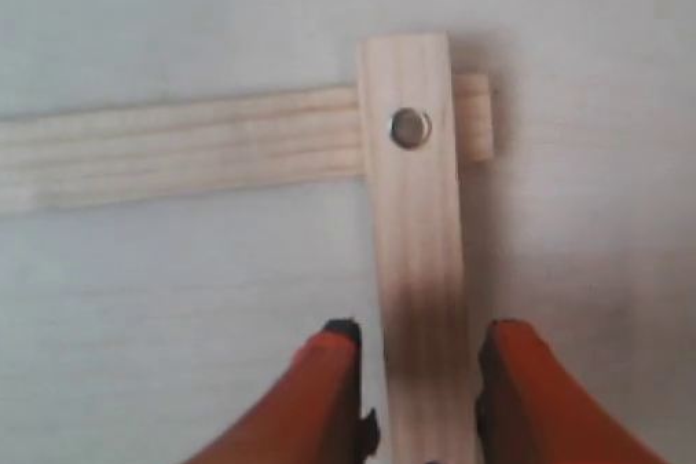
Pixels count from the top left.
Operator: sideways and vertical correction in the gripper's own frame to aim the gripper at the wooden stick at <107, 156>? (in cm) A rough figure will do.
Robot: left: 6 cm, then up: 3 cm
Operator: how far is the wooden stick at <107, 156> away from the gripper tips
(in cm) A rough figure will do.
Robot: 8 cm
